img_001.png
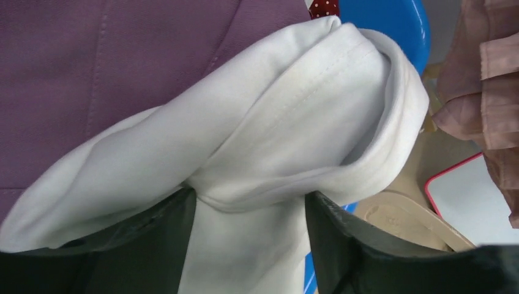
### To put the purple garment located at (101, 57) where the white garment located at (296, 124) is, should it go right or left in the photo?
right

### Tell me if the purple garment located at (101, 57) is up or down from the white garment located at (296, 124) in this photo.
up

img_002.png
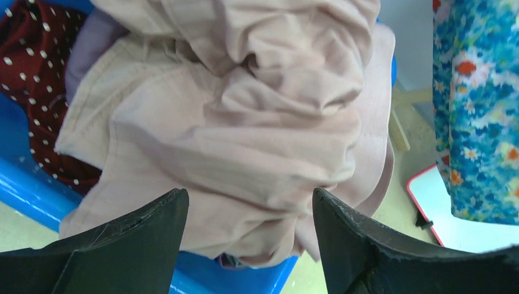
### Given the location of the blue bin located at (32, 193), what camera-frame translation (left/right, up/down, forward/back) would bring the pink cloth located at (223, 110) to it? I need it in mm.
110 to the left; 51 down; 15 back

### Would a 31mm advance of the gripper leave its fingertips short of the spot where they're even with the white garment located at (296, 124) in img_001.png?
No.

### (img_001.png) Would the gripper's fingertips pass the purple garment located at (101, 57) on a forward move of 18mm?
No.

